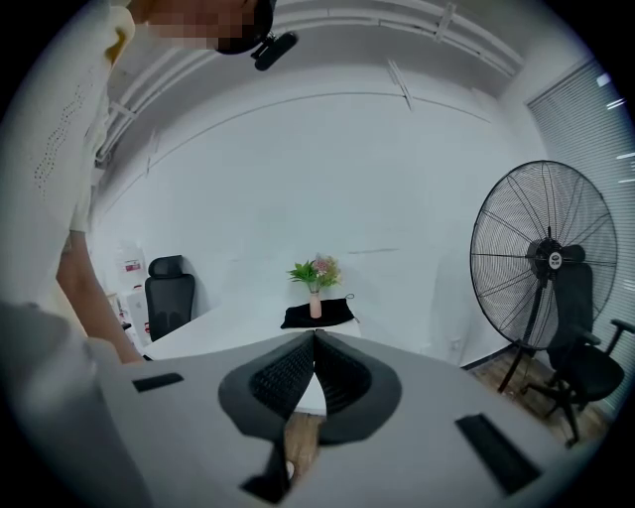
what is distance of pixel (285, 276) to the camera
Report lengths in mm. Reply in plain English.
Around 841 millimeters.
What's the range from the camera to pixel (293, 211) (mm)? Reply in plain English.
804 millimeters or so.
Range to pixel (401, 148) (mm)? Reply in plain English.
It's about 703 millimeters away.
